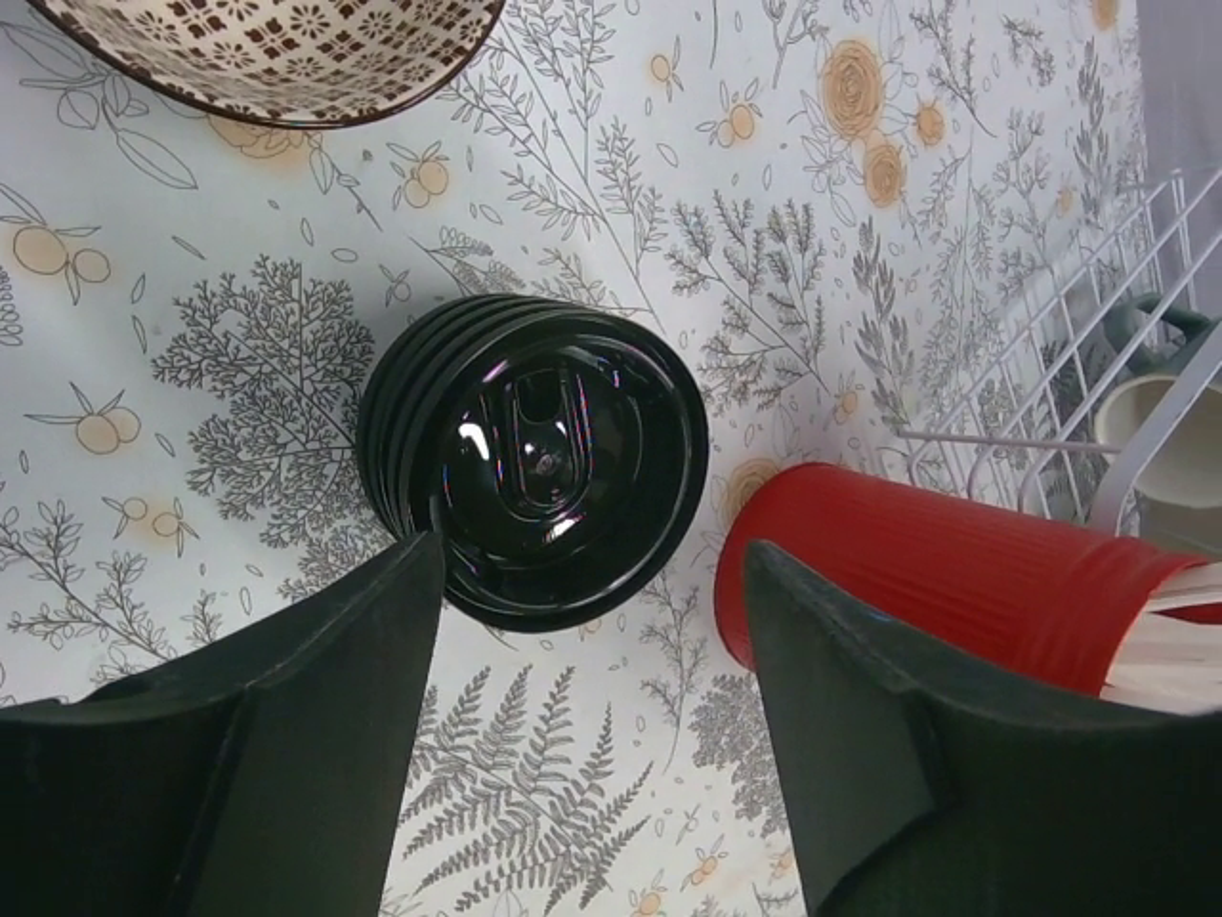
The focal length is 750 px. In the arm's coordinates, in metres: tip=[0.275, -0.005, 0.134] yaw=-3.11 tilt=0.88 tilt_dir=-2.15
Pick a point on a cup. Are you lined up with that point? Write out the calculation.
Cup: at (1180, 476)
Where the gripper would land if lowered straight down: (462, 497)
Gap right in the picture ≈ 0.429 m
Gap up in the picture ≈ -0.041 m (as if seen from straight overhead; perspective puts the point's pixel above the landing spot)
Picture right, in the arm's axes = (cos(yaw), sin(yaw)) = (cos(-3.11), sin(-3.11)) = (-1.000, -0.032)
Picture up, in the arm's axes = (-sin(yaw), cos(yaw)) = (0.032, -1.000)
Move = gap right · picture right + gap up · picture up = 0.429 · (-1.000, -0.032) + (-0.041) · (0.032, -1.000) = (-0.430, 0.027) m
Target = tip + move = (0.275, -0.005) + (-0.430, 0.027) = (-0.155, 0.022) m
Distance to move = √((-0.430)² + 0.027²) = 0.431 m
Lined up (within 0.02 m)? 0.431 ≥ 0.02, so no
